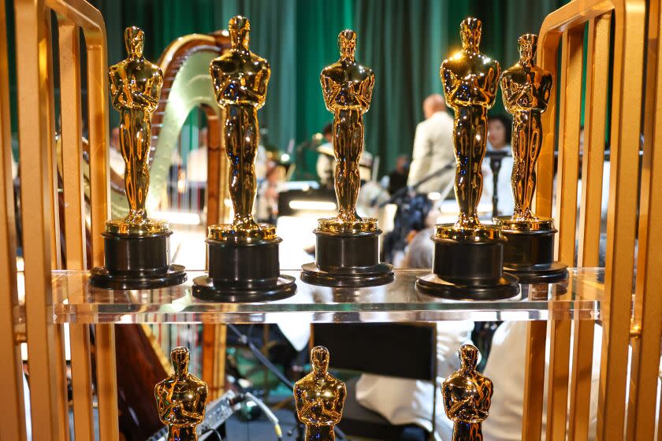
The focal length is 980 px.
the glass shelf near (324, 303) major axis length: 67 centimetres.
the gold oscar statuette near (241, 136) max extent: 35 centimetres.
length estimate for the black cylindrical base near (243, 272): 12 centimetres.
